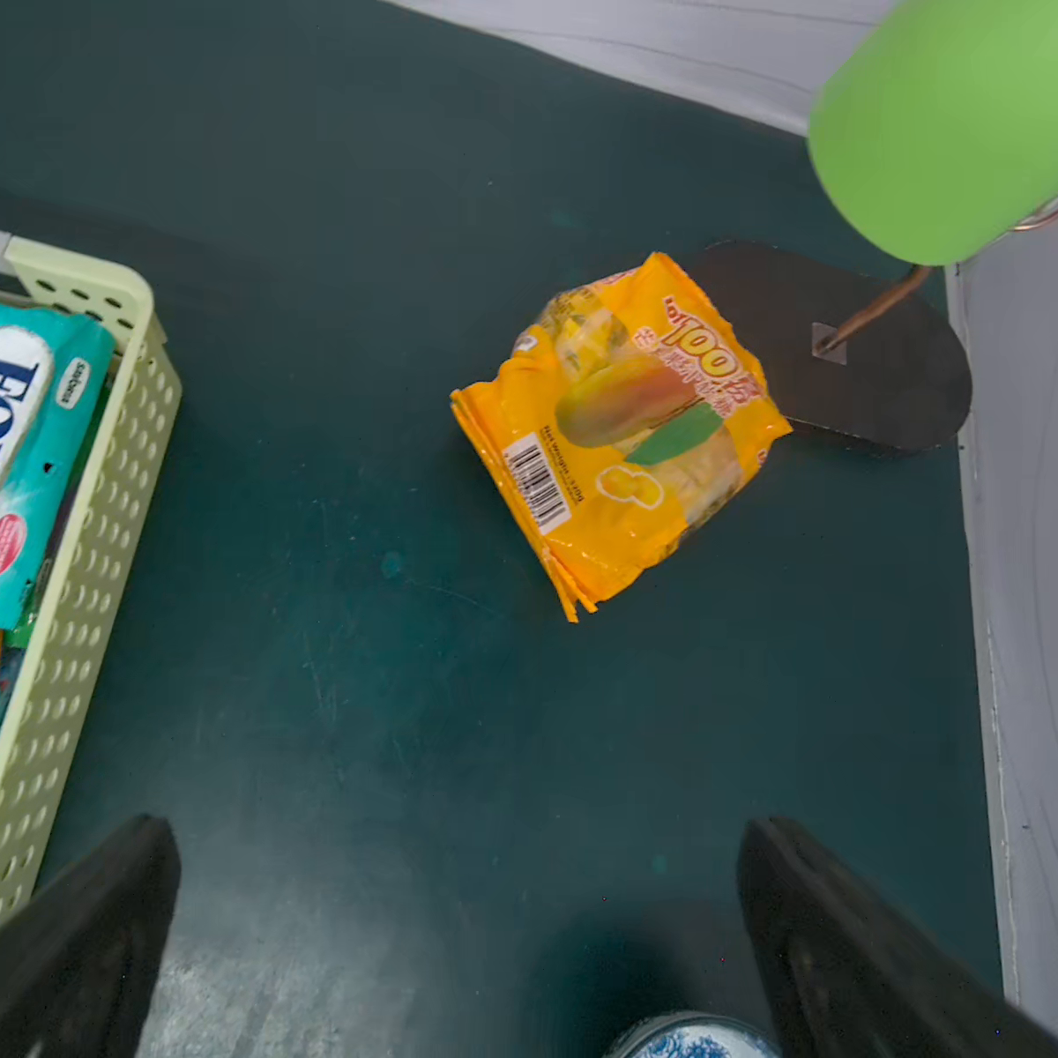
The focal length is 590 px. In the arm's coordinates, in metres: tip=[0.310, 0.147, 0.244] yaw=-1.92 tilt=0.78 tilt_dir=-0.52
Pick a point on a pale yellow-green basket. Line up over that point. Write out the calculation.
Pale yellow-green basket: pixel (97, 587)
Going straight down, the gripper lands at: (379, 759)
Offset right in the picture ≈ -0.135 m
Offset up in the picture ≈ 0.072 m
Picture right, in the arm's axes = (cos(yaw), sin(yaw)) = (cos(-1.92), sin(-1.92)) = (-0.342, -0.940)
Picture up, in the arm's axes = (-sin(yaw), cos(yaw)) = (0.940, -0.342)
Move = offset right × picture right + offset up × picture up = -0.135 × (-0.342, -0.940) + 0.072 × (0.940, -0.342) = (0.114, 0.102) m
Target = tip + move = (0.310, 0.147) + (0.114, 0.102) = (0.424, 0.249) m
Length of the move = √(0.114² + 0.102²) = 0.153 m
Lined up before moving (within 0.02 m)? 0.153 ≥ 0.02, so no
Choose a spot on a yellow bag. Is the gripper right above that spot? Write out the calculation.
Yellow bag: pixel (618, 431)
Going straight down, the gripper lands at: (379, 759)
Offset right in the picture ≈ 0.125 m
Offset up in the picture ≈ 0.163 m
Picture right, in the arm's axes = (cos(yaw), sin(yaw)) = (cos(-1.92), sin(-1.92)) = (-0.342, -0.940)
Picture up, in the arm's axes = (-sin(yaw), cos(yaw)) = (0.940, -0.342)
Move = offset right × picture right + offset up × picture up = 0.125 × (-0.342, -0.940) + 0.163 × (0.940, -0.342) = (0.110, -0.173) m
Target = tip + move = (0.310, 0.147) + (0.110, -0.173) = (0.420, -0.026) m
Length of the move = √(0.110² + (-0.173)²) = 0.205 m
Lined up (within 0.02 m)? 0.205 ≥ 0.02, so no
